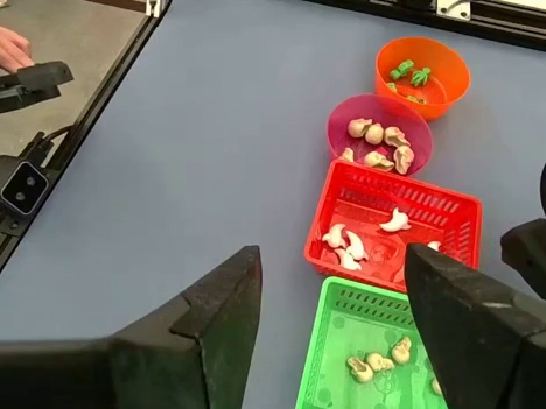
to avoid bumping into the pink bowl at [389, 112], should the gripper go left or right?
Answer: left
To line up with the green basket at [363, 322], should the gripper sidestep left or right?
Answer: right
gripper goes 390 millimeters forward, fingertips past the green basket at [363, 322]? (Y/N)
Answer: Y
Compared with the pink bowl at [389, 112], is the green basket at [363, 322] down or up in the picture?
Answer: down
